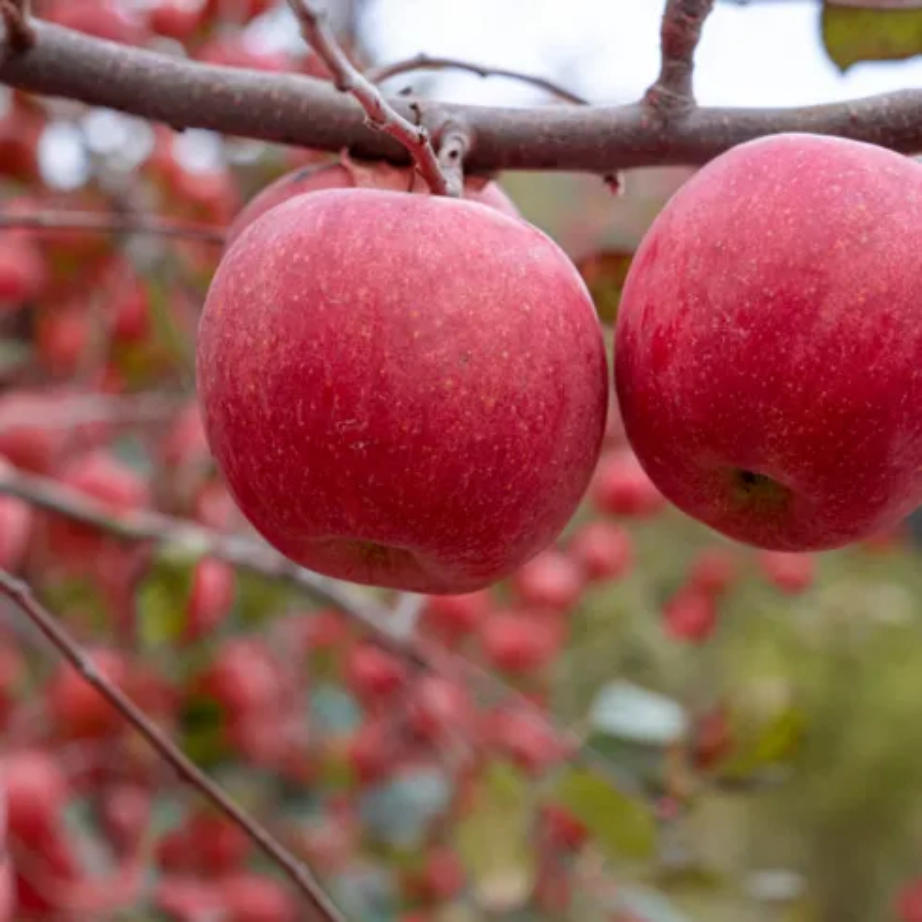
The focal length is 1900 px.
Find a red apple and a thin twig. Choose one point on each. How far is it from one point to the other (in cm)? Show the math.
Red apple: pixel (401, 388), depth ≈ 34.8 cm
Thin twig: pixel (471, 68), depth ≈ 42.6 cm
Offset in the image plane ≈ 7.6 cm
Depth offset = 42.6 - 34.8 = 7.8 cm
Distance = sqrt(offset in the image plane^2 + depth offset^2) = sqrt(7.6^2 + 7.8^2) = 10.9 cm
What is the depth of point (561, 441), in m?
0.362
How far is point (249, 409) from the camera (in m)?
0.357
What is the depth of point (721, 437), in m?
0.359
